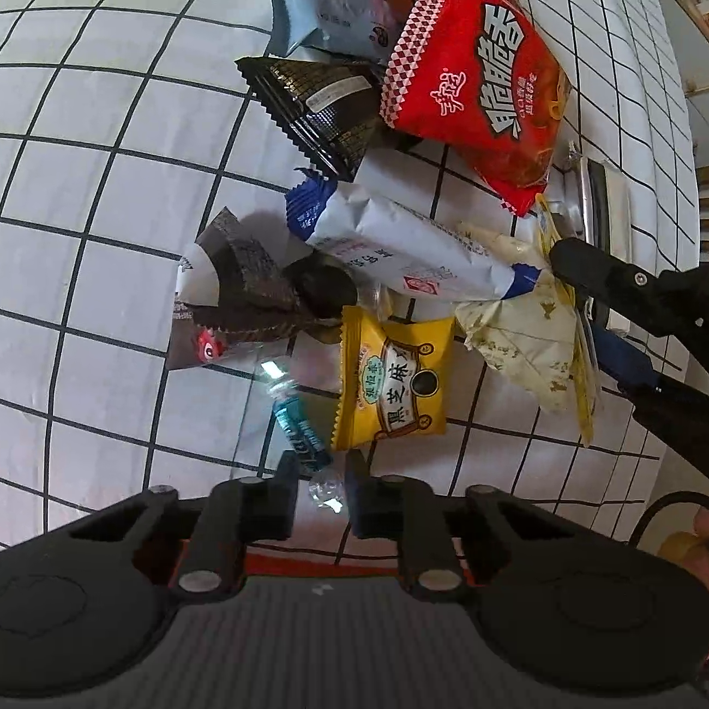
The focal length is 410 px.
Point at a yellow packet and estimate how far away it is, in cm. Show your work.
Position in the image: (393, 365)
Edge pixels: (341, 377), (445, 386)
Span in pixels = sqrt((445 - 341)^2 + (386 - 377)^2) = 104 px
True span ≈ 4.1 cm
Distance from the camera = focal length * true span / span in pixels = 410 * 4.1 / 104 = 16.2 cm
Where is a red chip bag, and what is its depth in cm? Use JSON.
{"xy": [472, 77], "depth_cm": 12.1}
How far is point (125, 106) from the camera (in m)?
0.13
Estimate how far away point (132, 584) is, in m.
0.06
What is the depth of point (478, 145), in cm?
13.6
